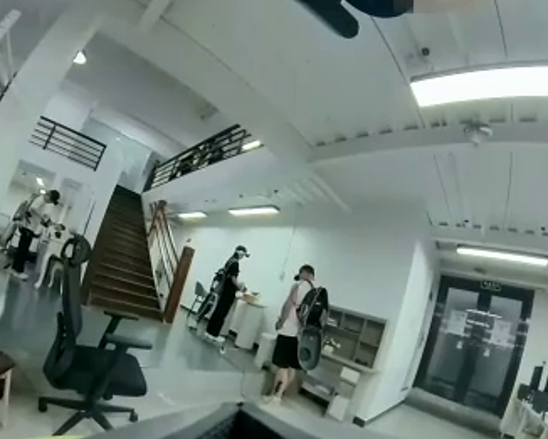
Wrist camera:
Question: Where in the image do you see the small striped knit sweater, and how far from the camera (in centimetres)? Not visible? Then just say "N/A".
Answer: N/A

